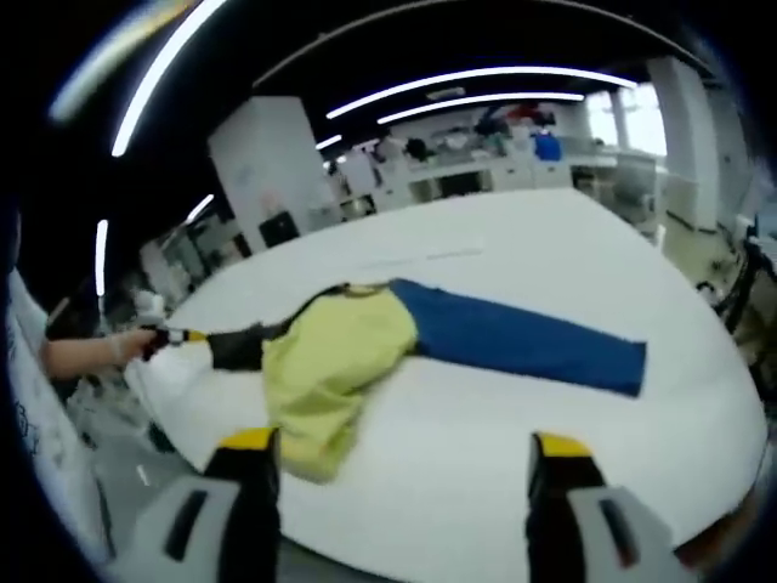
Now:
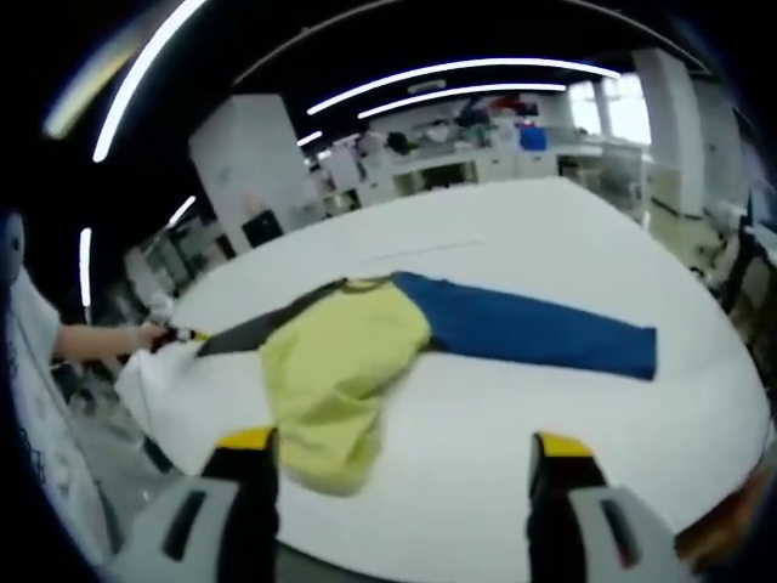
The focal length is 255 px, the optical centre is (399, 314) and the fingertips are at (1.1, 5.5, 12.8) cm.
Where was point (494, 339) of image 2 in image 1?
[478, 347]
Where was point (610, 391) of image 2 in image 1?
[591, 406]
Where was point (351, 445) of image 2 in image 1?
[329, 436]
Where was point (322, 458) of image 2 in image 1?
[303, 446]
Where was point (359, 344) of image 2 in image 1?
[351, 345]
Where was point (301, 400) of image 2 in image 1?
[292, 393]
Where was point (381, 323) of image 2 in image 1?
[374, 327]
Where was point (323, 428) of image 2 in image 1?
[307, 419]
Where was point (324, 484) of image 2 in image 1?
[303, 470]
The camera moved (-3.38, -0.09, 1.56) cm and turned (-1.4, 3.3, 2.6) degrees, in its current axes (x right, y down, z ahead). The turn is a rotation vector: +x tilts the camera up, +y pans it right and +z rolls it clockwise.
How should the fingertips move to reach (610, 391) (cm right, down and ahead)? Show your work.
In image 1: (591, 406)
Lens distortion: too large to triangulate
Depth by eye ≈ 18.9 cm
Right of the camera ≈ 21.8 cm
Down from the camera ≈ 8.0 cm
From the fingertips = (right, down, depth) - fingertips = (21.8, 8.0, 18.9) - (1.1, 5.5, 12.8) = (20.7, 2.5, 6.1) cm
Between the fingers? no
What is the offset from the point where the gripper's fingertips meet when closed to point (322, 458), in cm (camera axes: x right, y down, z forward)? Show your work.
In image 1: (303, 446)
Lens distortion: too large to triangulate
Depth by eye ≈ 21.2 cm
Right of the camera ≈ -7.6 cm
Down from the camera ≈ 14.1 cm
From the fingertips = (right, down, depth) - fingertips = (-7.6, 14.1, 21.2) - (1.1, 5.5, 12.8) = (-8.7, 8.6, 8.4) cm
Between the fingers? no
